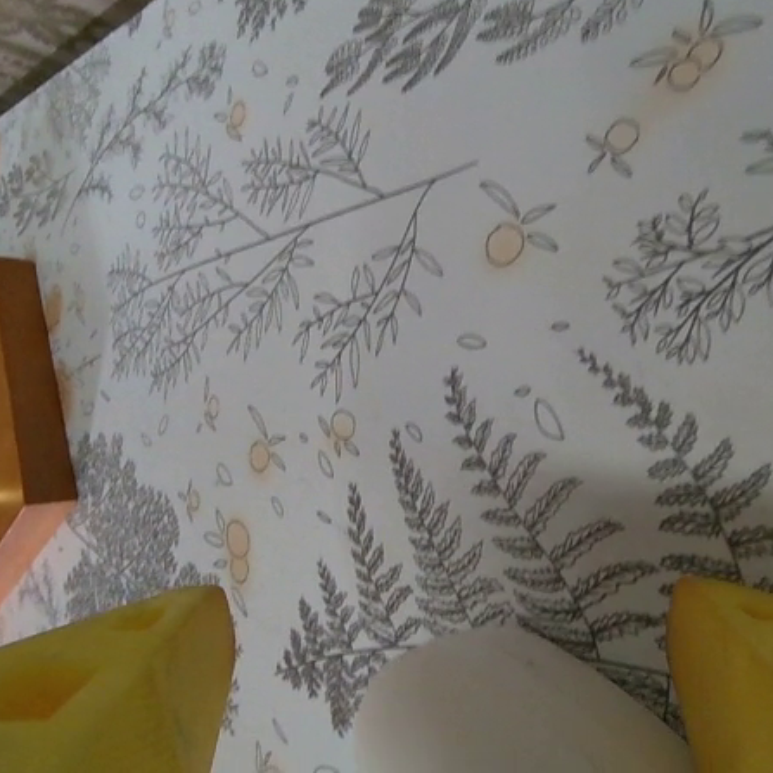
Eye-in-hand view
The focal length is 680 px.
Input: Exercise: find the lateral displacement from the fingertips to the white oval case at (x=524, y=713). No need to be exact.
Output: right by 1 cm
